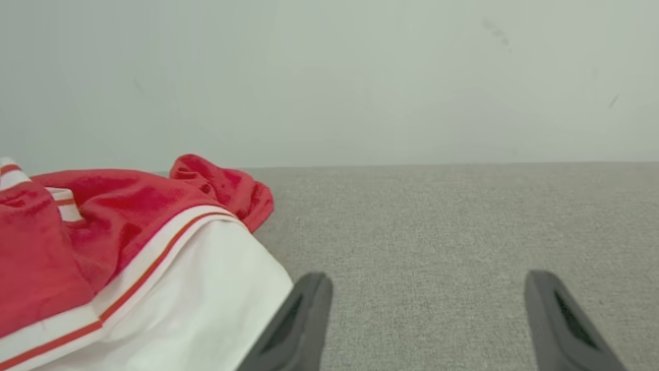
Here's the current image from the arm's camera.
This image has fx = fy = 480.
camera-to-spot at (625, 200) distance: 32.7 cm.
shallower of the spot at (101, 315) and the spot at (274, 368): The spot at (274, 368).
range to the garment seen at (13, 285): 22.9 cm.
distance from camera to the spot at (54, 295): 23.0 cm.
